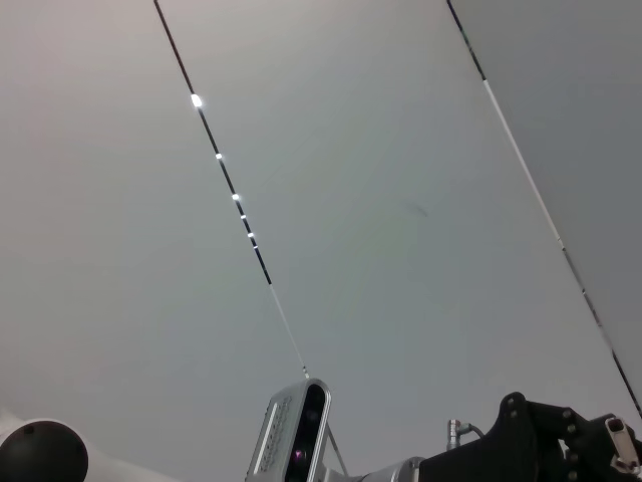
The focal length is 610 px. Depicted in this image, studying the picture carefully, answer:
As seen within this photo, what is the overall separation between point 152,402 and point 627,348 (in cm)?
62.1

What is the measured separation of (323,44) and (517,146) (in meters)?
0.313

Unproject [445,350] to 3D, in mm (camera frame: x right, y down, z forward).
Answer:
(160, 147, 824)

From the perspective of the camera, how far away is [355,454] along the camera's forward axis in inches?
31.27

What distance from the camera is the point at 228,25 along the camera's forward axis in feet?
2.842

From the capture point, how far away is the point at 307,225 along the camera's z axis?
0.834 m

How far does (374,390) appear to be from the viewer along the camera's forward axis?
2.653 feet

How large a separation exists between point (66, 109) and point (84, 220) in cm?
15.4

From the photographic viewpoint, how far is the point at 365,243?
0.837 meters

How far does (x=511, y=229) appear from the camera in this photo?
85.6cm

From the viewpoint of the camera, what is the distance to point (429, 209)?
0.852 meters

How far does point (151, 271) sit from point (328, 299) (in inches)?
9.35

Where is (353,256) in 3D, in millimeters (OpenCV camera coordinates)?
(35, 20, 833)

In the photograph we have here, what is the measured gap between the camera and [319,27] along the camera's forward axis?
87.8cm

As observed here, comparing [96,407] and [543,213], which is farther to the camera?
[543,213]

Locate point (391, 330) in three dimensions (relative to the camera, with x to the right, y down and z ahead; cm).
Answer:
(8.6, 12.0, 82.2)

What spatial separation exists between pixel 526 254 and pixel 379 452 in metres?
0.336

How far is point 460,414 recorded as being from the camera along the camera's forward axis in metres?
0.814

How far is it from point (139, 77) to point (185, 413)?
0.456 meters
